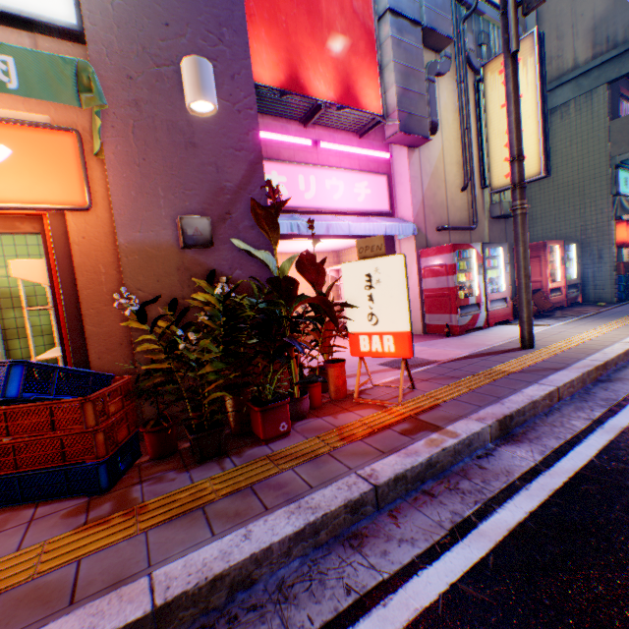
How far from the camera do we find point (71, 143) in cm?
299

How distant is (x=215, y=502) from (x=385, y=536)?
3.80 feet

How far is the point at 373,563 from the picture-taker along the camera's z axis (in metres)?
1.80

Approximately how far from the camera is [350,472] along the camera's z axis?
2.37 m

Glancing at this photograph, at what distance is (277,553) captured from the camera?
1797 mm

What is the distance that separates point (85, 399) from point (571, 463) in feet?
12.6

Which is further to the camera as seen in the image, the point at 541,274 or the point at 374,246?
the point at 541,274

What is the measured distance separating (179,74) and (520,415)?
16.2 feet

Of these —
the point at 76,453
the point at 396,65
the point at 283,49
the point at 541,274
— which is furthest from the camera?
the point at 541,274

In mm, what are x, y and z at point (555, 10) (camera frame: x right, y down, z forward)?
(7726, -9740, 10070)

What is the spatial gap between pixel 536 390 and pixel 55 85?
5.10 metres

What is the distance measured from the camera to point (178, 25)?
3252 millimetres

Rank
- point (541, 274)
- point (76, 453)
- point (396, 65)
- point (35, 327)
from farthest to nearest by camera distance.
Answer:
point (541, 274) > point (396, 65) > point (35, 327) > point (76, 453)

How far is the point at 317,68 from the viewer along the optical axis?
19.6ft

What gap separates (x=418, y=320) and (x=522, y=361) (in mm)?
3308

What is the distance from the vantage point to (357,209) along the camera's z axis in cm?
730

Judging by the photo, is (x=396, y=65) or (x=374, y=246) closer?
(x=374, y=246)

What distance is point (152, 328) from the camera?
270cm

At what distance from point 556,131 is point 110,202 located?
44.0 feet

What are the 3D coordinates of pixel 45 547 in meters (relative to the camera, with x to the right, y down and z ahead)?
(-1.65, 1.43, 1.93)

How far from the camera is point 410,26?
272 inches

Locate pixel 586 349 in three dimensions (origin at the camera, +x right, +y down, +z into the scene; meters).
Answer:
(4.28, 0.55, 4.96)
